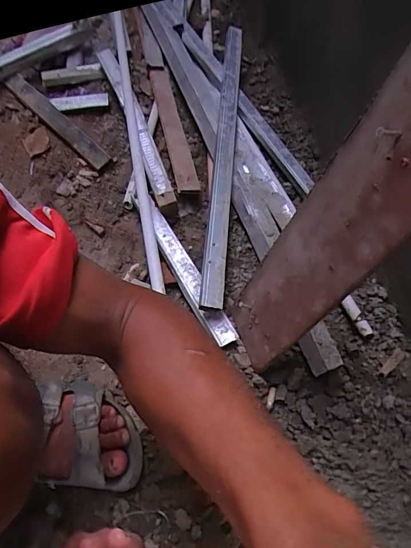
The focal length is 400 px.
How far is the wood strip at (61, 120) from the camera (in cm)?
74.7
